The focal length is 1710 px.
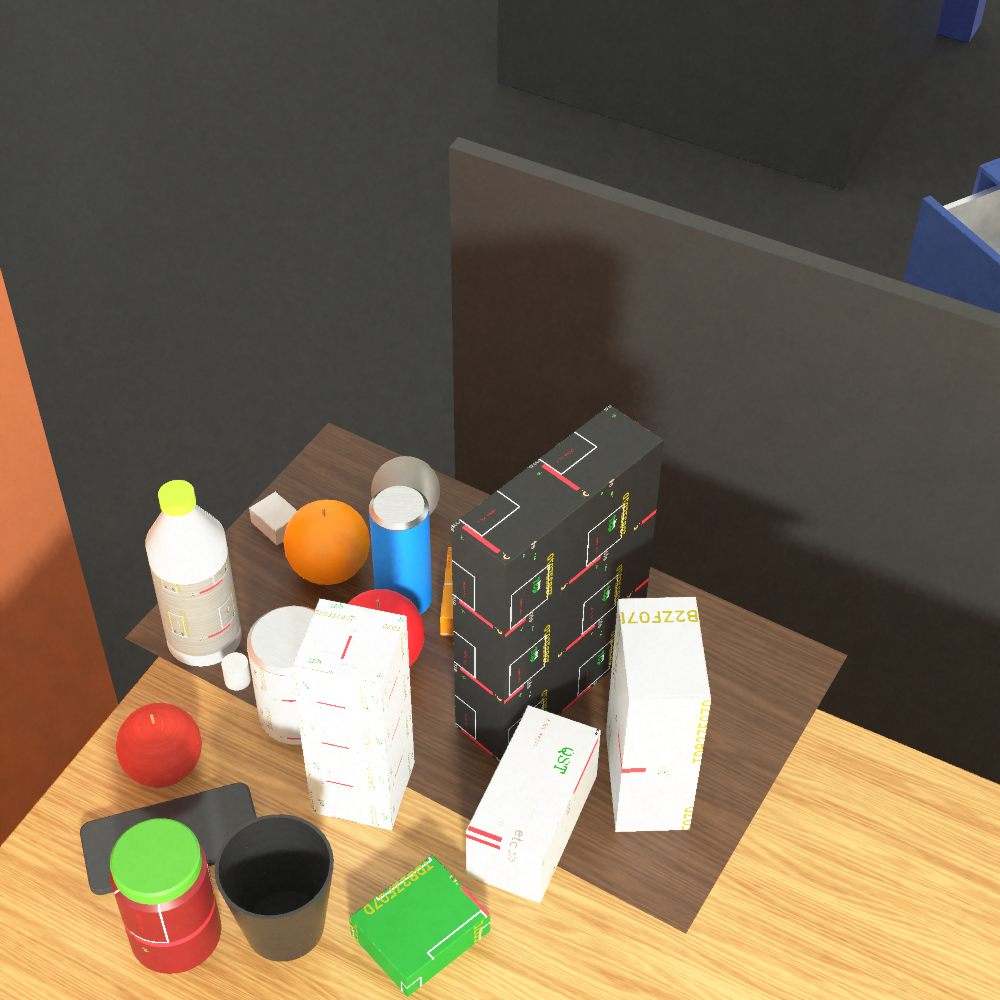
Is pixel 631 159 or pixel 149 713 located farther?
pixel 631 159

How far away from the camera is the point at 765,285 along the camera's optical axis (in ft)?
5.516

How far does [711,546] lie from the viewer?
198.2cm

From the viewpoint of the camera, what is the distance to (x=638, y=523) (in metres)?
1.428

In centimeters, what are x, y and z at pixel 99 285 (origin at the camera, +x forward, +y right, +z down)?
(304.7, -71.2, -38.1)

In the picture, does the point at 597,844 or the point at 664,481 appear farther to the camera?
the point at 664,481

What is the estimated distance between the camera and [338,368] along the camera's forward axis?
290.7cm

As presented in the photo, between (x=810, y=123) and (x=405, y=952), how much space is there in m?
2.215

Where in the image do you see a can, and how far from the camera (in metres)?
(402, 544), 1.510 metres

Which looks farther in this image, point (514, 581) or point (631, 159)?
point (631, 159)

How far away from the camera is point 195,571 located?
1461 millimetres

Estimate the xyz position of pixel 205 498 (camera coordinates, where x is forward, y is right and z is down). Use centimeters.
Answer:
(270.4, -46.5, -0.2)

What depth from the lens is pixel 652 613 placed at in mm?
1361

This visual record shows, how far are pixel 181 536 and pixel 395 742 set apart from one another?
25.5 centimetres

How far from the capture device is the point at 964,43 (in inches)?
141.07

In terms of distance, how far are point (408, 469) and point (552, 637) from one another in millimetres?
287

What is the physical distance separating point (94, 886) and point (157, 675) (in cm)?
22.0

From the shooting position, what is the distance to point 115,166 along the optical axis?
3281 mm

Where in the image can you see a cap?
(236,671)
